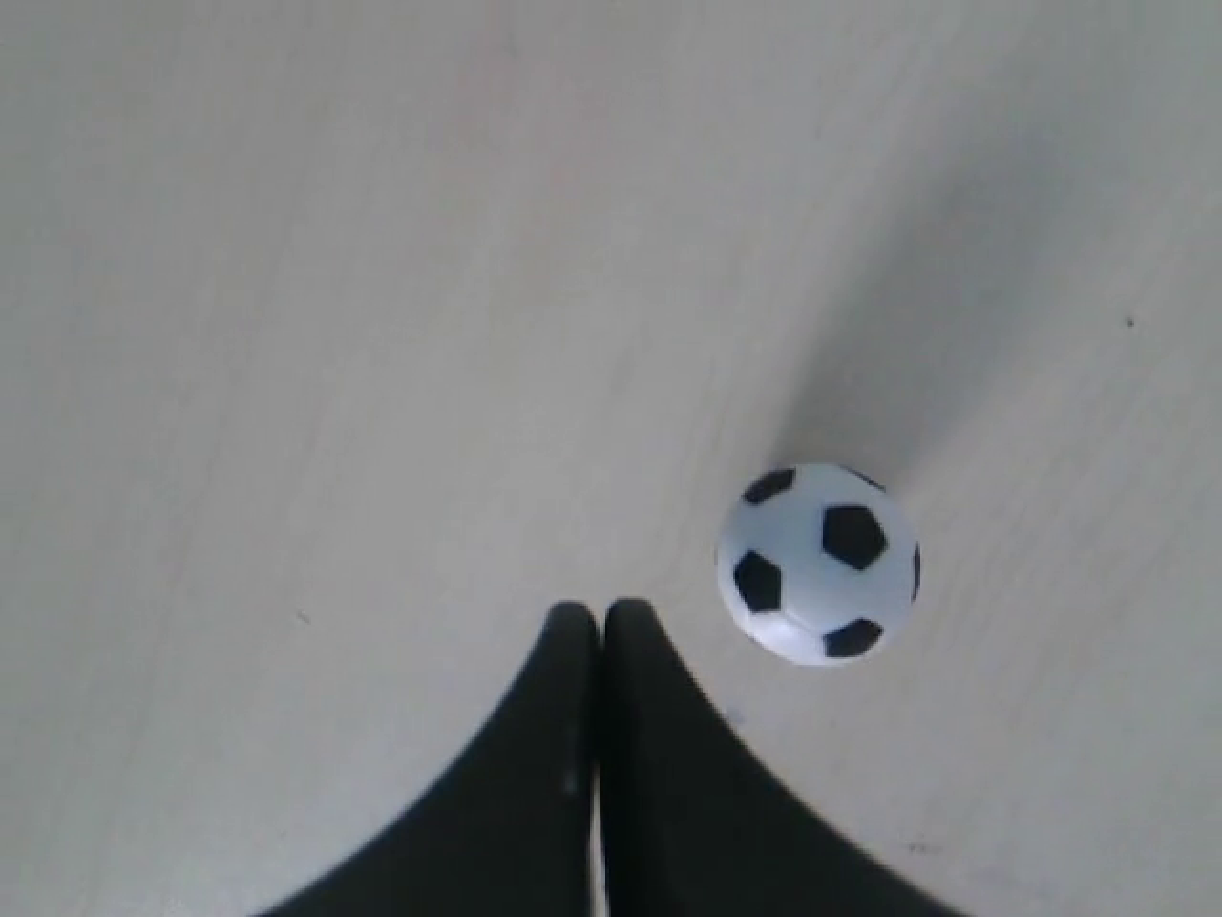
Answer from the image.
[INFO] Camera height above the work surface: 17.5 cm
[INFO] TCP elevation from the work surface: 6.9 cm
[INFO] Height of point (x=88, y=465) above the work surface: 0.0 cm
